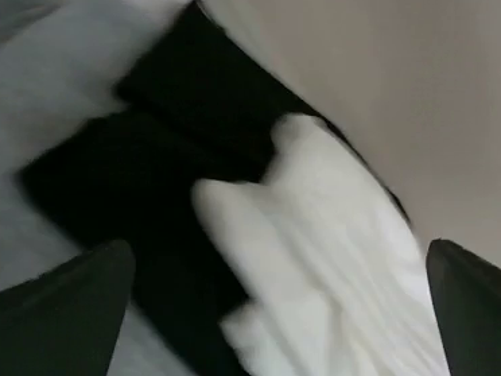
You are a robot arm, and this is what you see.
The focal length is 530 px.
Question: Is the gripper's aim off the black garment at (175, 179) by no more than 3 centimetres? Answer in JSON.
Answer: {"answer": false}

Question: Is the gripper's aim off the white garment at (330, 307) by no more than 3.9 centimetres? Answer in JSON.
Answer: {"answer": false}

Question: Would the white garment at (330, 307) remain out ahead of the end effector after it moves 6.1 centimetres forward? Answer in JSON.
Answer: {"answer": false}

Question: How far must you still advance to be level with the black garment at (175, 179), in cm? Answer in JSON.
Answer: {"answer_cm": 5.6}

